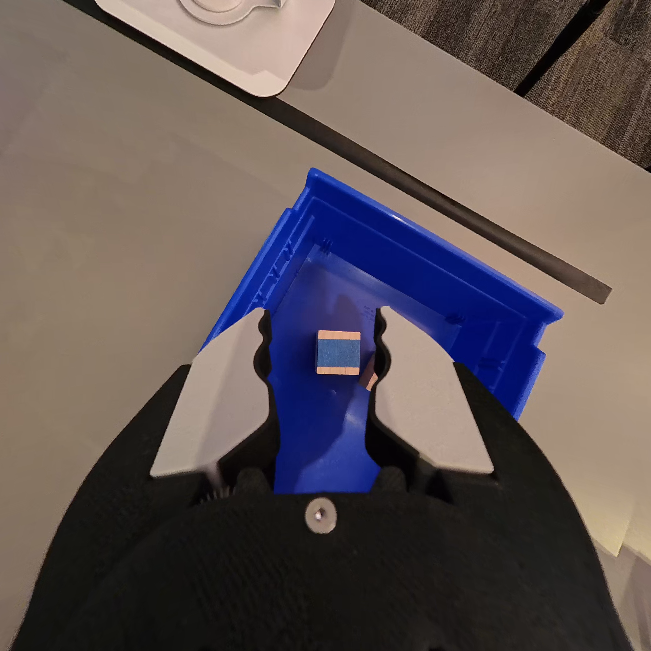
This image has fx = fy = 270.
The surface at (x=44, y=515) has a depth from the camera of 25.3 centimeters.
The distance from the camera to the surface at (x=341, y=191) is 19.4 centimeters.
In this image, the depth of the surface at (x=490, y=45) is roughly 114.7 centimeters.
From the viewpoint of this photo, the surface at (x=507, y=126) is 32.2 centimeters away.
